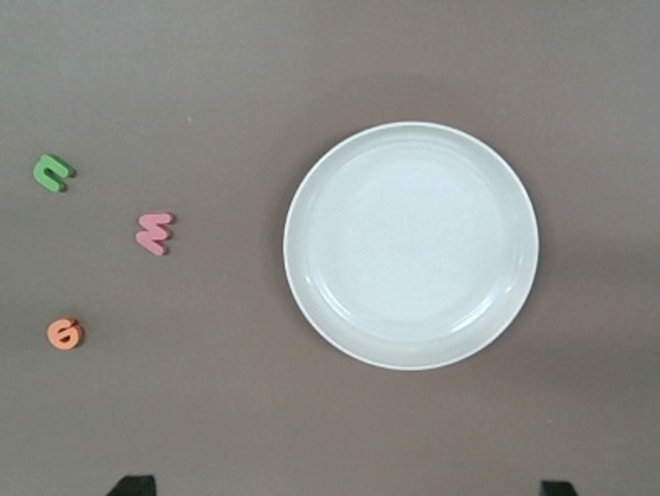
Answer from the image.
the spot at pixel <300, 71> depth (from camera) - 50.4 centimetres
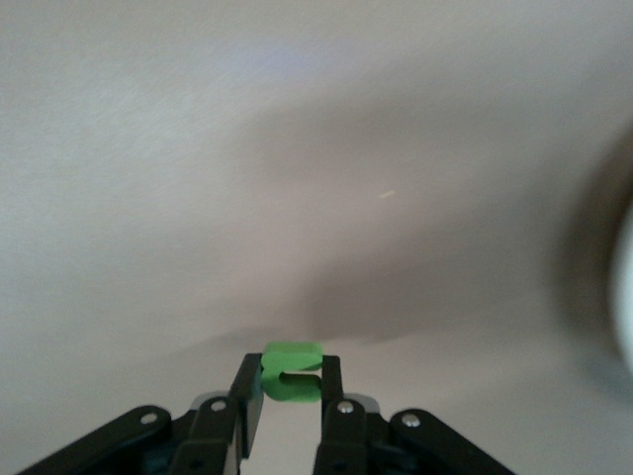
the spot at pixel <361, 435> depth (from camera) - 10.4 centimetres
